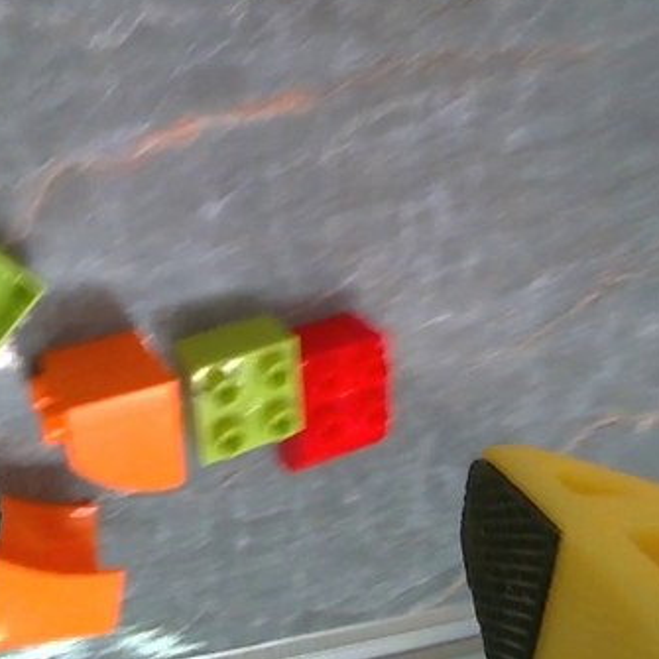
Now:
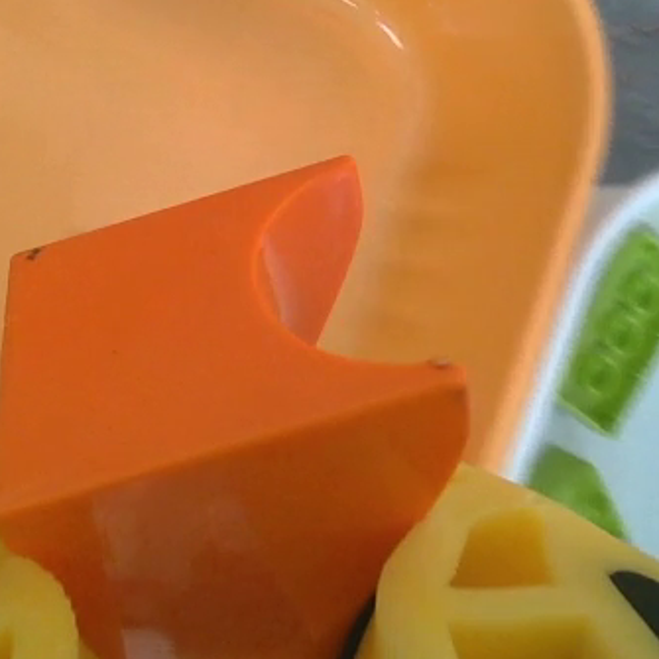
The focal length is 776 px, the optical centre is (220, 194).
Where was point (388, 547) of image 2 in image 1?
on the gripper
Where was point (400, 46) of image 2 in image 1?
out of view
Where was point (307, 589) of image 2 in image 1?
on the gripper
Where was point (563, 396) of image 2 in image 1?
out of view
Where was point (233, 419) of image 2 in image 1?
moved
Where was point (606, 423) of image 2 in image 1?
out of view
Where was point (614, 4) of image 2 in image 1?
out of view
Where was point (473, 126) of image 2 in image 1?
out of view
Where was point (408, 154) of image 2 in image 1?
out of view
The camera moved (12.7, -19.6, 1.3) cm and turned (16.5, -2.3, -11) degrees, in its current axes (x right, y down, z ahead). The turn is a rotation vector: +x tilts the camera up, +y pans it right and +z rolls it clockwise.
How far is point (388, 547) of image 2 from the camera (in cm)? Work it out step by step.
In image 1: it moves with the camera, so can't triangulate
Depth ≈ 6.9 cm
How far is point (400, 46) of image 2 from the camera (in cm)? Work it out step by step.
In image 1: out of view, so can't triangulate
Depth ≈ 22.6 cm
